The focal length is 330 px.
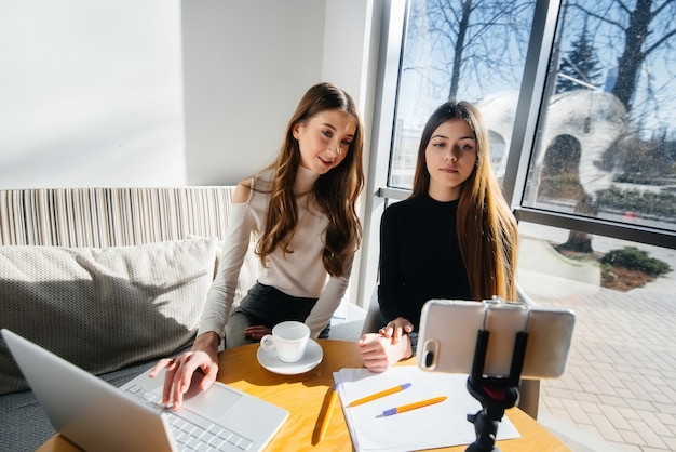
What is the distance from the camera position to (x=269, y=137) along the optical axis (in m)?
1.88

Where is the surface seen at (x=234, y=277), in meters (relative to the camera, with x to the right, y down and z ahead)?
(-0.34, 0.17, 1.07)

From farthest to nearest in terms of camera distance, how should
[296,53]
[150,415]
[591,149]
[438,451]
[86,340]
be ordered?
1. [296,53]
2. [591,149]
3. [86,340]
4. [438,451]
5. [150,415]

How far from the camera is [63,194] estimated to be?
46.4 inches

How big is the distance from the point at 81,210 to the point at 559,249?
6.76ft

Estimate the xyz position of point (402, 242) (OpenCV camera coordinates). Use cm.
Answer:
(25, 6, 125)

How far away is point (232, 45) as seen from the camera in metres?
1.65

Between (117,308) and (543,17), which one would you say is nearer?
(117,308)

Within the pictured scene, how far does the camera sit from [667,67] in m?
1.25

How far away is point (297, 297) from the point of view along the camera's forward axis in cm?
124

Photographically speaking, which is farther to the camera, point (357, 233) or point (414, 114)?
point (414, 114)

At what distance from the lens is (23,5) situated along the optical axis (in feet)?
3.58

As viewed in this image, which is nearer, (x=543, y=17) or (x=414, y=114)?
(x=543, y=17)

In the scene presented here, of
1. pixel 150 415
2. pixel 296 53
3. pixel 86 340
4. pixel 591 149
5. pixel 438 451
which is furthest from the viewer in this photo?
pixel 296 53

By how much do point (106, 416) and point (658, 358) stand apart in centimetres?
204

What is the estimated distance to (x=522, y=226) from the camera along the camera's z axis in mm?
1666

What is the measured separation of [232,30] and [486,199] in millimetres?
1457

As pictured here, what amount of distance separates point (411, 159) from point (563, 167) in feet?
2.77

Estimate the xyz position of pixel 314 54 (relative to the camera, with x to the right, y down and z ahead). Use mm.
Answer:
(-142, -1044, 1987)

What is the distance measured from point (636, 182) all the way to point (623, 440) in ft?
3.73

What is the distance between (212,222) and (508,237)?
4.11 ft

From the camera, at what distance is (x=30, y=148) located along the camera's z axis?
1.18 meters

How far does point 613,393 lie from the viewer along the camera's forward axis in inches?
61.3
